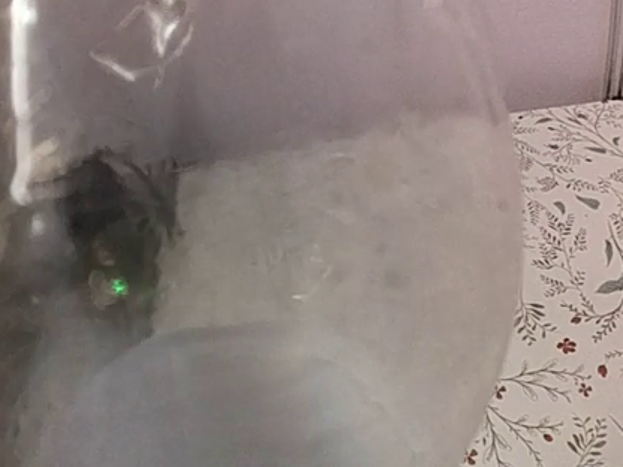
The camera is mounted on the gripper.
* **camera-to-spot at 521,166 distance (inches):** 23.5
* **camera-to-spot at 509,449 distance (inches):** 13.4
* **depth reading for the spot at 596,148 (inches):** 23.9
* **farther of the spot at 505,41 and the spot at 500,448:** spot at 505,41
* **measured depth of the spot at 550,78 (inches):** 28.7
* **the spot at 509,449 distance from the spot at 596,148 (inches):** 17.5
